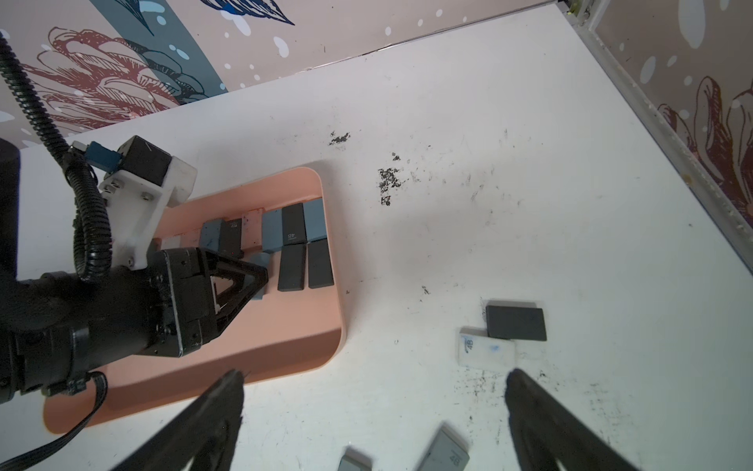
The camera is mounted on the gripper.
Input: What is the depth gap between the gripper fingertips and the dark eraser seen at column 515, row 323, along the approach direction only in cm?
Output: 10.9 centimetres
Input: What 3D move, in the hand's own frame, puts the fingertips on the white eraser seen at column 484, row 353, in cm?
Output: right 9.1 centimetres; down 9.5 centimetres; forward 9.4 centimetres
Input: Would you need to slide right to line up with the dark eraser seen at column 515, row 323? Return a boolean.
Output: true
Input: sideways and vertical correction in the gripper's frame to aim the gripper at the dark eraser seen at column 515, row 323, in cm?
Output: right 12.0 centimetres; down 7.8 centimetres
